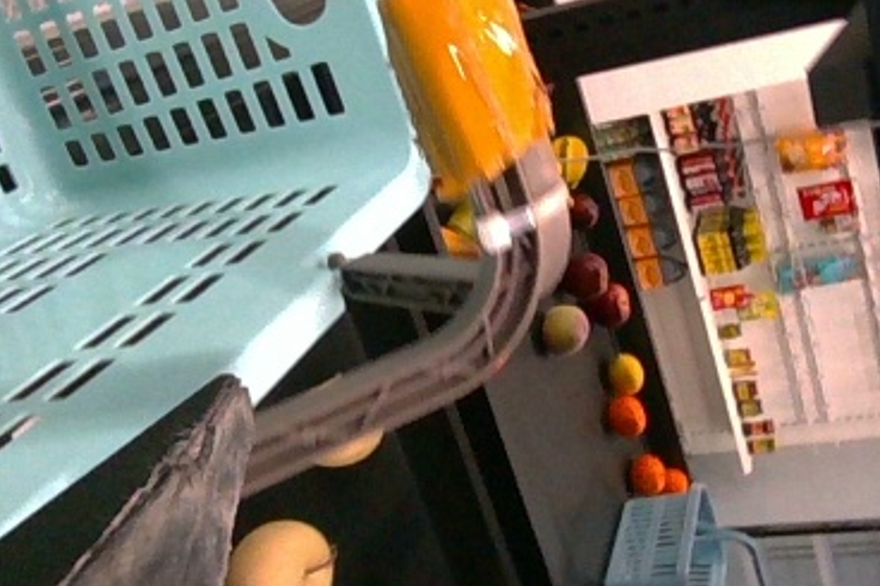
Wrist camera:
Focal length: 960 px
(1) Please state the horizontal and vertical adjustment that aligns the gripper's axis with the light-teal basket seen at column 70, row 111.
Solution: left: 0.230 meters, then down: 0.111 meters
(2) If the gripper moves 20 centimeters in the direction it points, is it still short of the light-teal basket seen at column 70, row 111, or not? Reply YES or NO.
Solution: YES
